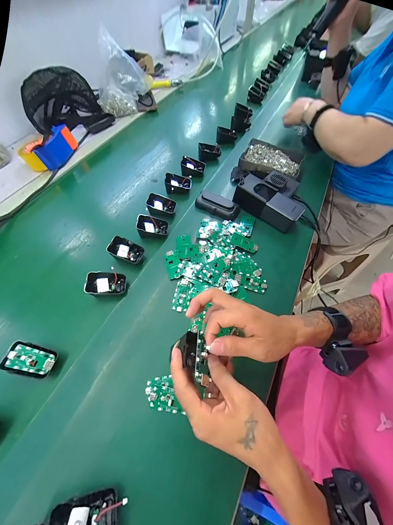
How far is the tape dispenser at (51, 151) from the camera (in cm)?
59.7
